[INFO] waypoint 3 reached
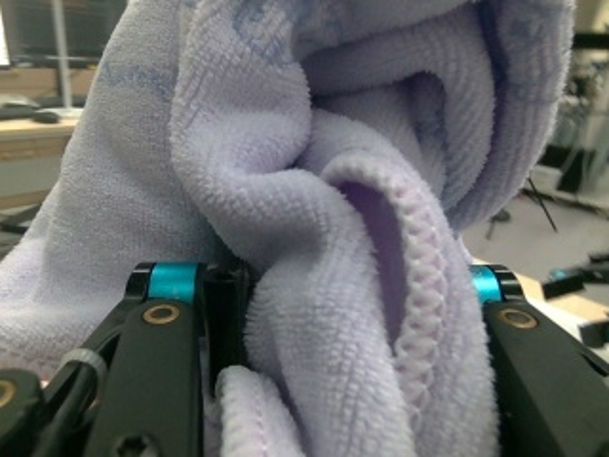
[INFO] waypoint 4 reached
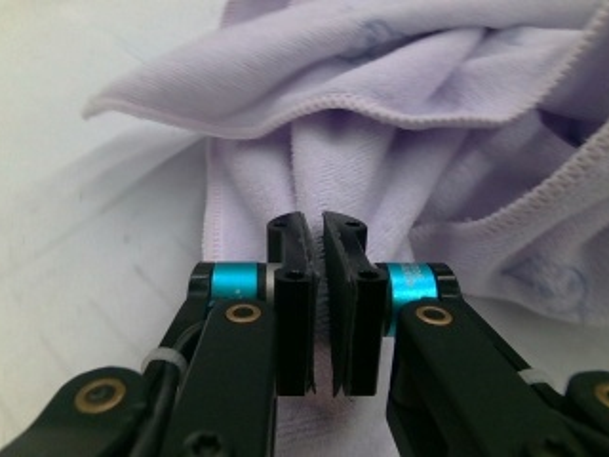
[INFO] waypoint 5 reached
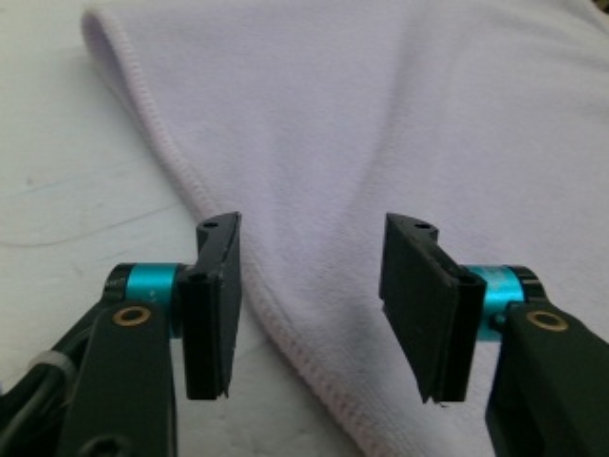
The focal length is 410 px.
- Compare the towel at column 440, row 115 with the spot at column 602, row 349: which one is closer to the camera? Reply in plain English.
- Closer: the spot at column 602, row 349
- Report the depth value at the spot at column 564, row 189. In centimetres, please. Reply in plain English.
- 20.0 cm from the camera.
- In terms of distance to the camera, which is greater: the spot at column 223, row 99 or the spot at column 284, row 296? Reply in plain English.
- The spot at column 223, row 99, it's more distant.
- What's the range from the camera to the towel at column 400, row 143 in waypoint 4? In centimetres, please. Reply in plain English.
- The depth is 13.7 cm.
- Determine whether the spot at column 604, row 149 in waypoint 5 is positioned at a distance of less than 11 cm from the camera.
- no
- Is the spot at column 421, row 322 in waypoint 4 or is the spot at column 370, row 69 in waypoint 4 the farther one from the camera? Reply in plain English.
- I'd go with the spot at column 370, row 69 in waypoint 4.
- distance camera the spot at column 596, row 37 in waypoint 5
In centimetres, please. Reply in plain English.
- The camera is 34.3 cm from the spot at column 596, row 37 in waypoint 5.
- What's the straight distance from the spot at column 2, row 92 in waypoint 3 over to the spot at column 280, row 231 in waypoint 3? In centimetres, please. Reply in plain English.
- Around 200.7 cm.
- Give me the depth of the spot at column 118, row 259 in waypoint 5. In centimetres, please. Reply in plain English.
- Its depth is about 12.0 cm.
